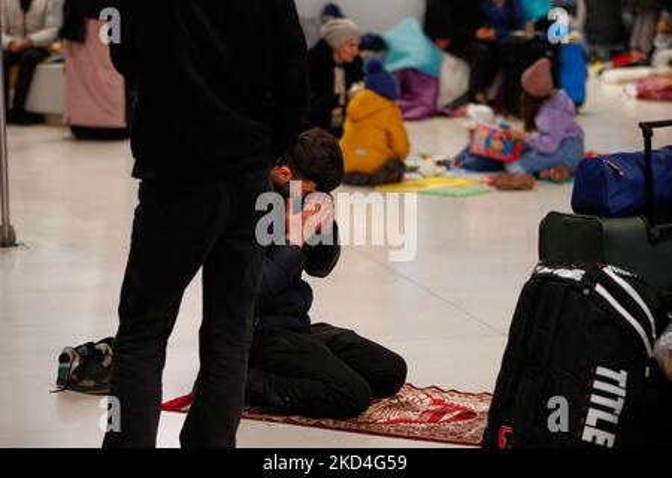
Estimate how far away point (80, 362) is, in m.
5.663
